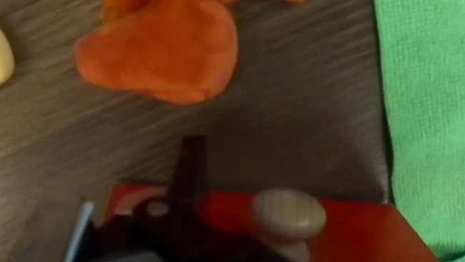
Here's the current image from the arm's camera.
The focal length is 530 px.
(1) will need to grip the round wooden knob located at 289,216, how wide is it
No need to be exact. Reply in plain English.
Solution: That'd be about 26 millimeters.
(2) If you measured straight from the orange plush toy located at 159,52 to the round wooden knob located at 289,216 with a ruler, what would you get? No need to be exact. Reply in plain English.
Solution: Just about 71 millimeters.
